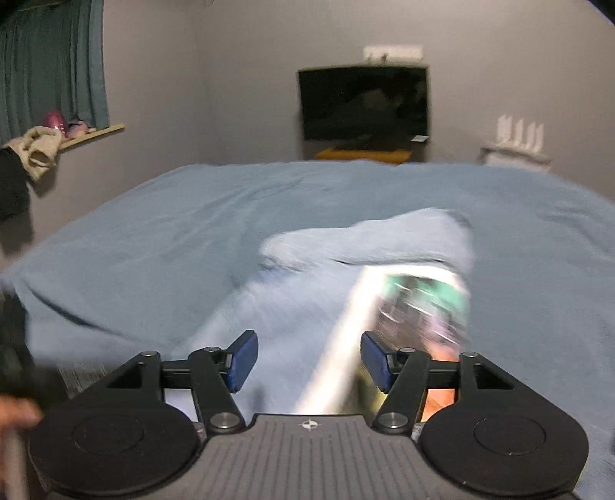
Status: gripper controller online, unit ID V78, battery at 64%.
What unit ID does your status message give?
The unit ID is V78.
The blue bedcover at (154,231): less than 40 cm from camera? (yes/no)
no
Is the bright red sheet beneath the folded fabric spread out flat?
The sheet beneath the folded fabric is greyish blue, not bright red.
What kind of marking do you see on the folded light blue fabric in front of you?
It has a blurry multicoloured print with patches of green, pink, yellow and orange.
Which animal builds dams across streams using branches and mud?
Beavers build dams across streams using branches and mud.
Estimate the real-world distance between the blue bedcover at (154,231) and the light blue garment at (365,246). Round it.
approximately 51 cm
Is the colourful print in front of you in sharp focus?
No, it's blurry.
